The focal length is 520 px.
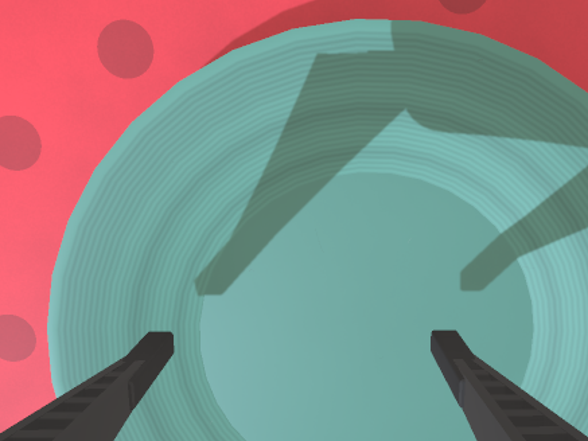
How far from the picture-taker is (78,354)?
0.564 ft

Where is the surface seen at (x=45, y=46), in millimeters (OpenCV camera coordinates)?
(-80, -56, 175)

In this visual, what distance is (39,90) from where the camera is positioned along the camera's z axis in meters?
0.177

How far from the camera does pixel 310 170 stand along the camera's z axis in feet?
0.563

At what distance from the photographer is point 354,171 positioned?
17.2 centimetres

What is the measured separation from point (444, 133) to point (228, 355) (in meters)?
0.107

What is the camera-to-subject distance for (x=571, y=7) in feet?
0.541

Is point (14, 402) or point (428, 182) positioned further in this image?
point (14, 402)

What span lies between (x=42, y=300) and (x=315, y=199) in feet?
0.342

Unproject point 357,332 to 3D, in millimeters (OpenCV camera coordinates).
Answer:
(23, 40, 182)

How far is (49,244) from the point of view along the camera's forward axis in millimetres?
186

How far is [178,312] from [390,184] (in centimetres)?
8.5

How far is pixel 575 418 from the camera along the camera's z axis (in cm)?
17.6

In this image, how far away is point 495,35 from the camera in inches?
6.59

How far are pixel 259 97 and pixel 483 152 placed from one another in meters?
0.073
